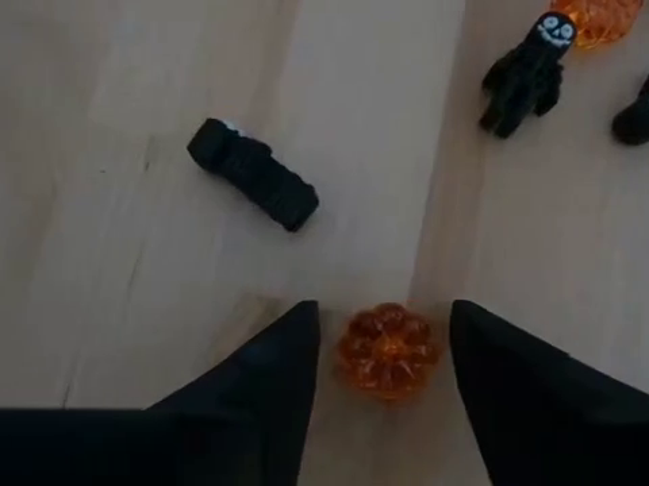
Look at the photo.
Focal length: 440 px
Q1. To center the small orange trinket at [387, 350] on the gripper's axis, what sideways and vertical motion is required?
A1. 0.1 centimeters right; 0.3 centimeters down

Q2. depth from camera for the small orange trinket at [387, 350]
A2. About 10.3 centimeters

